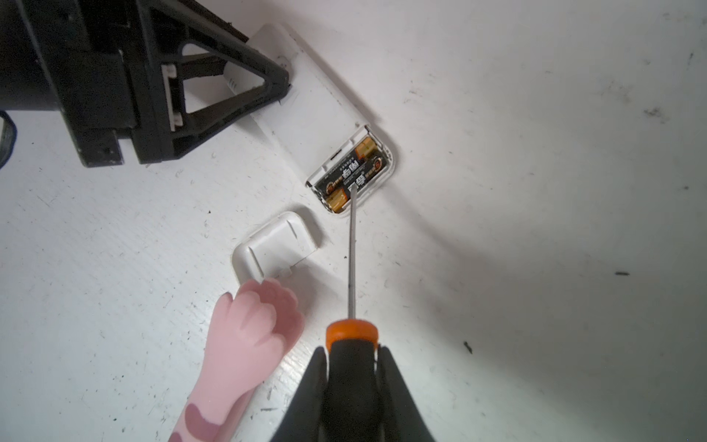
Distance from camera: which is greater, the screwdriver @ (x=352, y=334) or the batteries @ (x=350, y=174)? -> batteries
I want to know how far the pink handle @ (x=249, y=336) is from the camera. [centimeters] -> 12.2
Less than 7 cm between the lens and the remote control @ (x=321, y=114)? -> No
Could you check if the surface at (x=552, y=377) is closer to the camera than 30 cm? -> Yes
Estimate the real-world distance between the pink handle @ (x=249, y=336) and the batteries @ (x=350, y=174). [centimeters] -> 9.8
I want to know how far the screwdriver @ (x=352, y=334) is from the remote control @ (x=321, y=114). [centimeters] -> 12.2
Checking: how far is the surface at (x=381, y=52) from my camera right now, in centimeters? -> 16.8
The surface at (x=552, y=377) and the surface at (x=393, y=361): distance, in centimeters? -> 10.8
